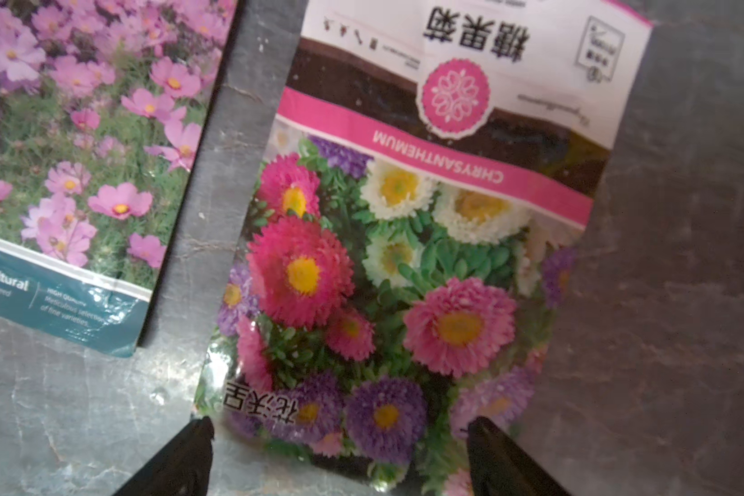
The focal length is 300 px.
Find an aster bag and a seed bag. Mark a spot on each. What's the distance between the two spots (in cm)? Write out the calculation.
Aster bag: pixel (443, 134), depth: about 10.4 cm
Seed bag: pixel (58, 94), depth: about 10.0 cm
Gap in the image plane: about 12.9 cm
Depth gap = 10.4 - 10.0 = 0.4 cm
Straight-line distance = sqrt(gap in the image plane^2 + depth gap^2) = sqrt(12.9^2 + 0.4^2) = 12.9 cm
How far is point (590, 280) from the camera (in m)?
0.106
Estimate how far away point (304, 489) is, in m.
0.111
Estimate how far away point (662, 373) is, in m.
0.107
